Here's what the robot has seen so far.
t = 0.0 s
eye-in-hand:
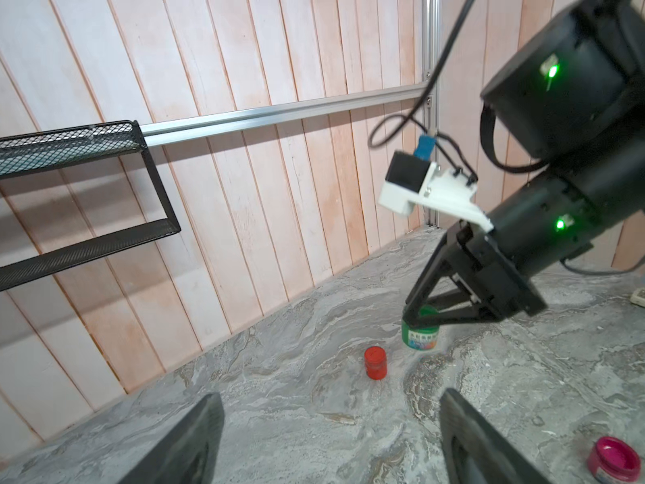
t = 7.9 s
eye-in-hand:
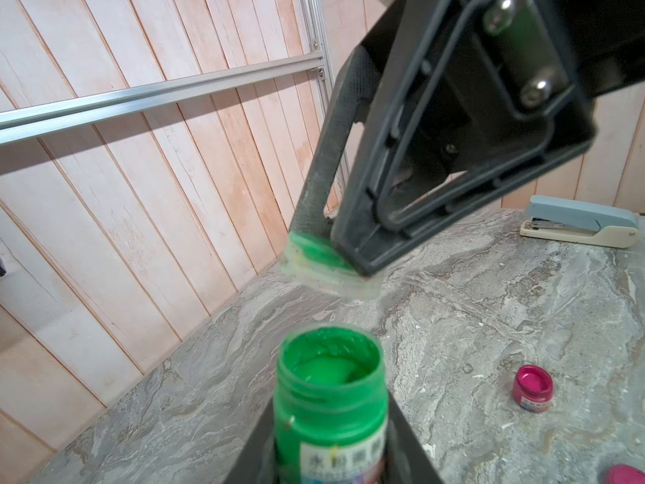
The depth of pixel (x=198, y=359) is 45 cm.
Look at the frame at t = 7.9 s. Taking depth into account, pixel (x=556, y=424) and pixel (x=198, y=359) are 48 cm apart.
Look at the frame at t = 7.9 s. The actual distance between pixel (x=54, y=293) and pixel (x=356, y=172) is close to 50 cm.
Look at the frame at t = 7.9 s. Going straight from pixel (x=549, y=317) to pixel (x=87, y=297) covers 66 cm.
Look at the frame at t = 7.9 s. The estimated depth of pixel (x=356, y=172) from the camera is 7 cm.
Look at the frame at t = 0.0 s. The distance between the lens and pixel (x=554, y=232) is 17 cm.
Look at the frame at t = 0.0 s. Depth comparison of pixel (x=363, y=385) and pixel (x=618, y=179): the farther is pixel (x=363, y=385).
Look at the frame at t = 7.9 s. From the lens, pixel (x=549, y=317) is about 35 cm away.
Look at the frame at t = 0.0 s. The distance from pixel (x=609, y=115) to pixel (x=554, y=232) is 6 cm.
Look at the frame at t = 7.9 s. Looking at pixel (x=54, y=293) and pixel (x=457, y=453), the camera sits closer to pixel (x=457, y=453).
